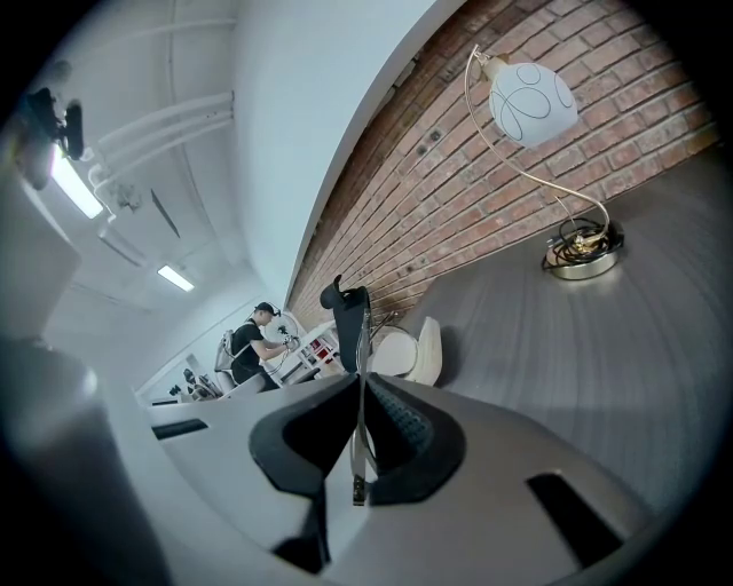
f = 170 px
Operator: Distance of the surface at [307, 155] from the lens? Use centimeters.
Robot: Depth: 69.2 centimeters.
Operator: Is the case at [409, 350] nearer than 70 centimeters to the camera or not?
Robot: Yes.
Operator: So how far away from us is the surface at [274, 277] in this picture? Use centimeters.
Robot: The surface at [274, 277] sits about 280.3 centimeters away.
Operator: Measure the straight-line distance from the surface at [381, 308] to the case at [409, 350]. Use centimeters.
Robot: Looks like 91.2 centimeters.
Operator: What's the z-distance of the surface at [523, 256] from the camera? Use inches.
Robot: 14.4 inches or so.
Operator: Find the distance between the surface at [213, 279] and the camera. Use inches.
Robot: 146.3 inches from the camera.
